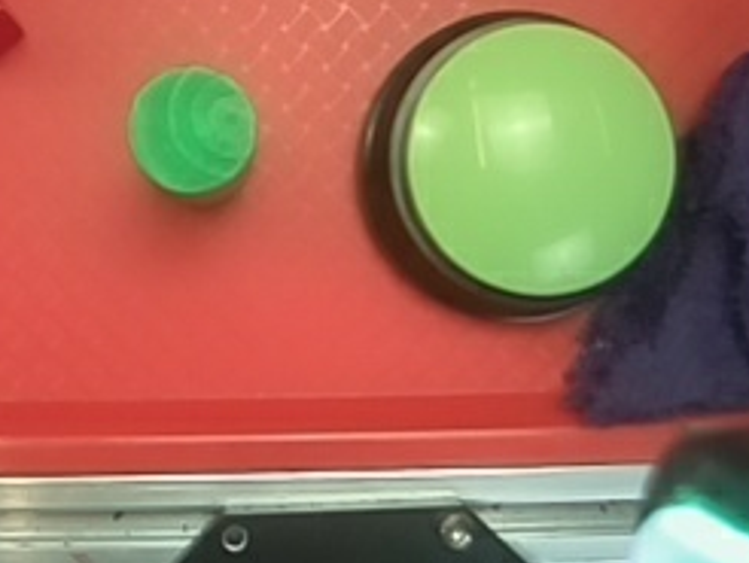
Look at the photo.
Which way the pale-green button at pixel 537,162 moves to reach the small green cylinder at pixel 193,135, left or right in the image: left.
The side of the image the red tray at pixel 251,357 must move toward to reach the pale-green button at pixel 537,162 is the right.
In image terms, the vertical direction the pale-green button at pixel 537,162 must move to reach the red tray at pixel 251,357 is down.
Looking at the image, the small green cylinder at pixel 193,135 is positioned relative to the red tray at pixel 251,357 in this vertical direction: up.
